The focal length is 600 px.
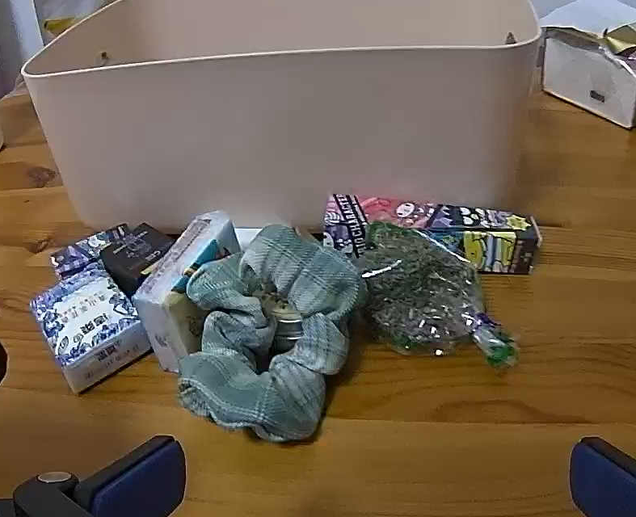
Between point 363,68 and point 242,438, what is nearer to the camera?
point 242,438

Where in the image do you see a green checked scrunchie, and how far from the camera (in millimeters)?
(271, 333), 261 millimeters

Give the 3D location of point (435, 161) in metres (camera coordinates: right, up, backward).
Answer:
(0.060, 0.050, -0.304)

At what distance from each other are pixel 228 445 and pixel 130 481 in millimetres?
147

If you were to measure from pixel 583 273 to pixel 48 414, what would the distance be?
0.292m

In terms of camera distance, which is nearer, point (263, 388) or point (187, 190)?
point (263, 388)

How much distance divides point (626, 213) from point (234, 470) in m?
0.288

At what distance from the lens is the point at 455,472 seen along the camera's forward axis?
0.225 meters

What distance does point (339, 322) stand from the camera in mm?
258

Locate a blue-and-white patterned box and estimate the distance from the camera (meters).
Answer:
(89,329), 0.280 meters

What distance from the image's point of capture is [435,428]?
0.243 metres

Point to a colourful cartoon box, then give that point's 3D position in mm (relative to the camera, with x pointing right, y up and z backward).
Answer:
(432, 228), at (58, 16, -303)

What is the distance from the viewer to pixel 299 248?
25.2 cm

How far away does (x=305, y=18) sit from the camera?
0.456m

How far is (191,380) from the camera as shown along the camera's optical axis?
9.32 inches

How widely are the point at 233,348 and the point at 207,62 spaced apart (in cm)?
13.5

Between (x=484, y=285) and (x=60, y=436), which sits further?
(x=484, y=285)

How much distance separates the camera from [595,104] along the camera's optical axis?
46.4cm

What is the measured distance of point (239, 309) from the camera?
0.252m

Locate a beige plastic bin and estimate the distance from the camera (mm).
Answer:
(286, 114), 293 mm

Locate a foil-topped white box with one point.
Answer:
[621,75]

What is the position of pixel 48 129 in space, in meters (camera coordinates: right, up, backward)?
(-0.159, 0.077, -0.324)
